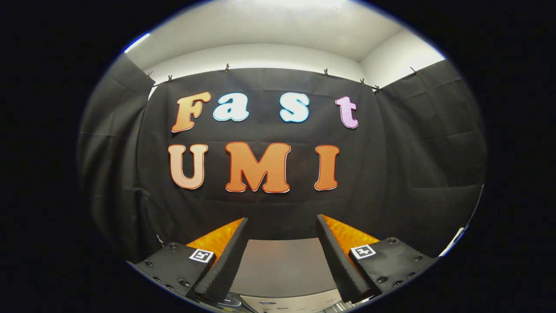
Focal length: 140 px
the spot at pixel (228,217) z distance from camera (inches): 29
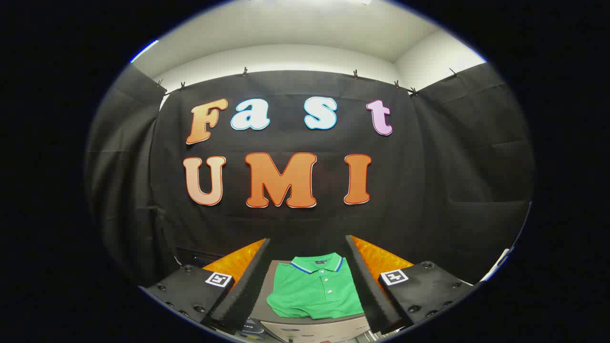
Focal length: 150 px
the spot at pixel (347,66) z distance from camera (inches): 38
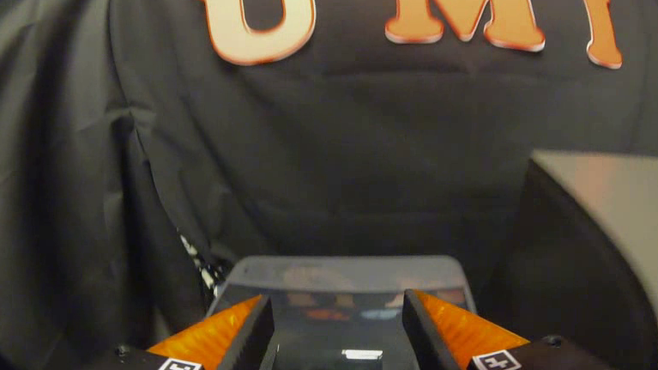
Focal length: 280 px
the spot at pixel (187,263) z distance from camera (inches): 31
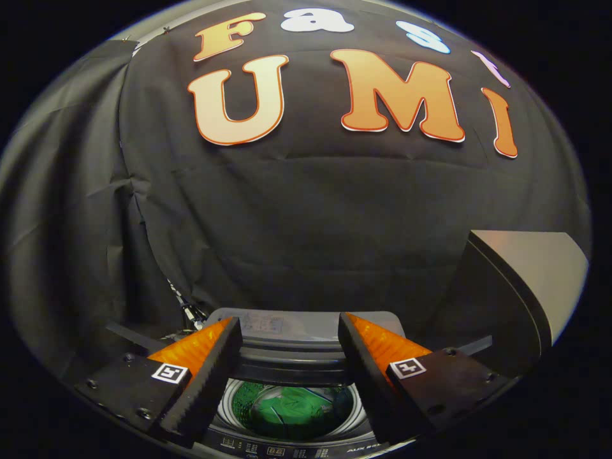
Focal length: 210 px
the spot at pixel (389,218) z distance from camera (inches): 22
